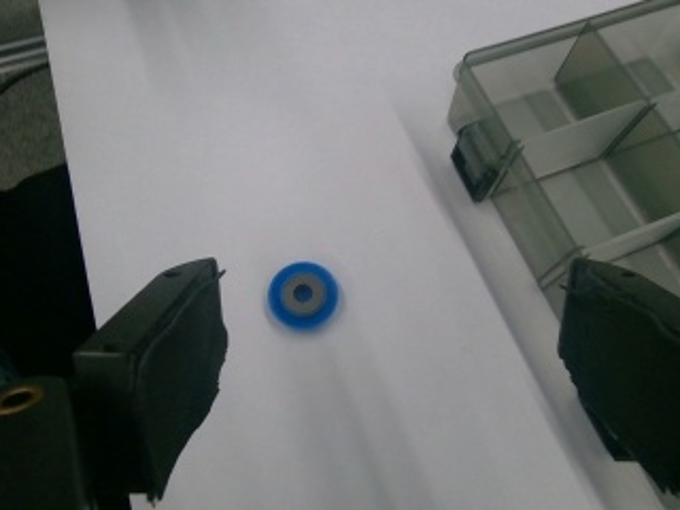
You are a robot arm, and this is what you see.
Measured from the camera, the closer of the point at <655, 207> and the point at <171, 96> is the point at <655, 207>.
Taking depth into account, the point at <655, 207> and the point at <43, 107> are 119cm apart.
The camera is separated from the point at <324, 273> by 20cm.
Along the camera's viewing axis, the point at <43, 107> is 103cm out.
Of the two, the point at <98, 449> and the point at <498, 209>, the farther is the point at <498, 209>.
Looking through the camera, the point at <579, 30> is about 20cm away.
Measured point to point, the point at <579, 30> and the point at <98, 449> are 24cm apart.
